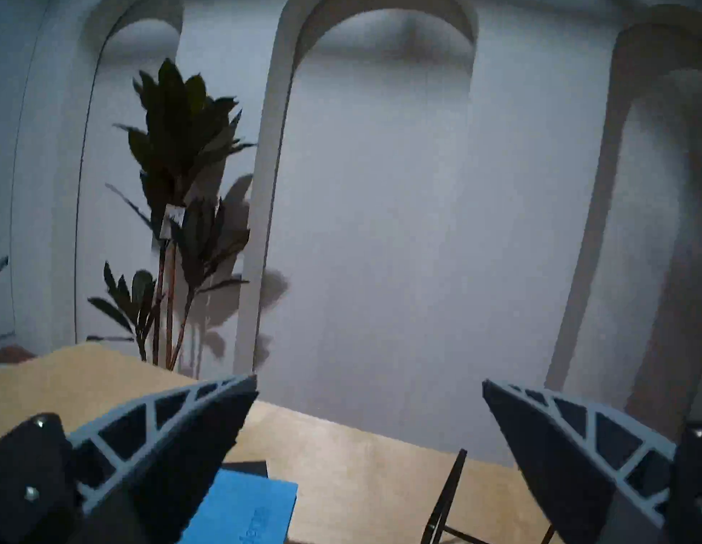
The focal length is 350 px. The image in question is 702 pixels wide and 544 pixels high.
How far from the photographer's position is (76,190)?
1.929 meters

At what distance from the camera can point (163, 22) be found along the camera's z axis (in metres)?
1.690

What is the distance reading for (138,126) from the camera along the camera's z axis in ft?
5.851

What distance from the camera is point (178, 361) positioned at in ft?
5.352

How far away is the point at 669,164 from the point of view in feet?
3.927

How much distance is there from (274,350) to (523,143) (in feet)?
4.657

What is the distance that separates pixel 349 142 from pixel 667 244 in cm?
141.6

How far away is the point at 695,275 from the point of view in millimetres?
1206

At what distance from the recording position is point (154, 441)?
68mm

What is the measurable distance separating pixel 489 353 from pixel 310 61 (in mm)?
1465

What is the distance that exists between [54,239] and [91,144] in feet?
1.940

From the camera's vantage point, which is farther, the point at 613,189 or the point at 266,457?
the point at 613,189

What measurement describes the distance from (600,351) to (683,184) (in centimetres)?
78.7

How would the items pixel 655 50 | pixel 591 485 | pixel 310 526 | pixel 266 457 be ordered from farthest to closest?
1. pixel 655 50
2. pixel 266 457
3. pixel 310 526
4. pixel 591 485

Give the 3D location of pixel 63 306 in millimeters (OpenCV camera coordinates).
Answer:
(-1779, 204, 1988)

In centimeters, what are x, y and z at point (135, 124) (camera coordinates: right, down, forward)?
(-117.0, -79.8, 179.0)

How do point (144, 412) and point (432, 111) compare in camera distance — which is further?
point (432, 111)

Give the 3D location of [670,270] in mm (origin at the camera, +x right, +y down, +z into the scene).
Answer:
(1329, -13, 1237)

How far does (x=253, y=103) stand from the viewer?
55.07 inches

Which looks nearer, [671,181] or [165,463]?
[165,463]

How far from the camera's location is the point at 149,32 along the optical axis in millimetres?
1718

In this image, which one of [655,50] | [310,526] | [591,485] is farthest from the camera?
[655,50]

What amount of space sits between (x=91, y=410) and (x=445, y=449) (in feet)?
4.194
